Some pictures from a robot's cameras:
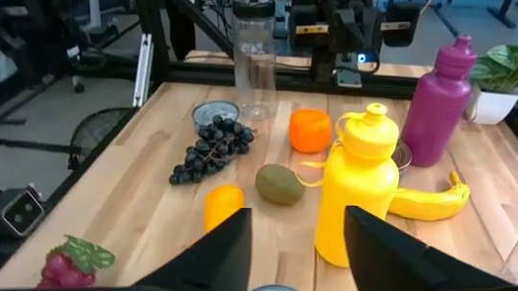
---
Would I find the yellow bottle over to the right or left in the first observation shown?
Right.
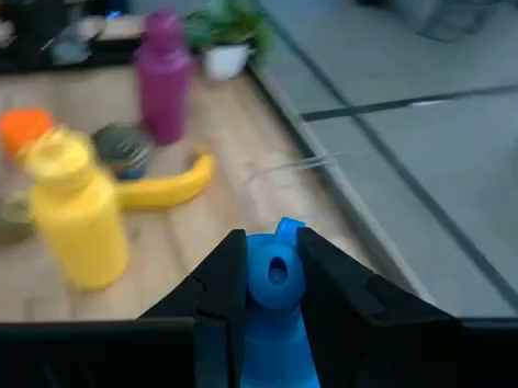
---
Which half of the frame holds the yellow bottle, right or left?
Left.
